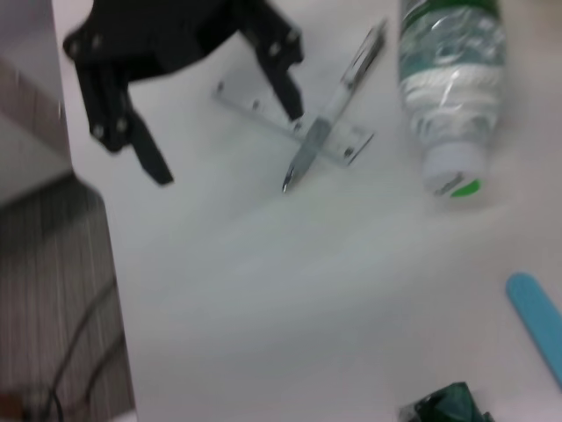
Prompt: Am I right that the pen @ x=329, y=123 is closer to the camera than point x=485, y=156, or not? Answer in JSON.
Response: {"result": false}

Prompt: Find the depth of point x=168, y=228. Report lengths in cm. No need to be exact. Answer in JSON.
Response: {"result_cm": 38}

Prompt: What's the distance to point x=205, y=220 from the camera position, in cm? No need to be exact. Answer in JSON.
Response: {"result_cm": 37}

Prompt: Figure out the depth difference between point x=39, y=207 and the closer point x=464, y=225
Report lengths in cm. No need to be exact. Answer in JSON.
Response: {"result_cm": 148}

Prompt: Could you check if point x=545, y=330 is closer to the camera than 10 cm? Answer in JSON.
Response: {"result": false}

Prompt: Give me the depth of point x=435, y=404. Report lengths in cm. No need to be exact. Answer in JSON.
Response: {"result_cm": 23}

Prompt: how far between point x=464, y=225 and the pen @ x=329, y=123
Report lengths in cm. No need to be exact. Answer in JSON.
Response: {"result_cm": 11}

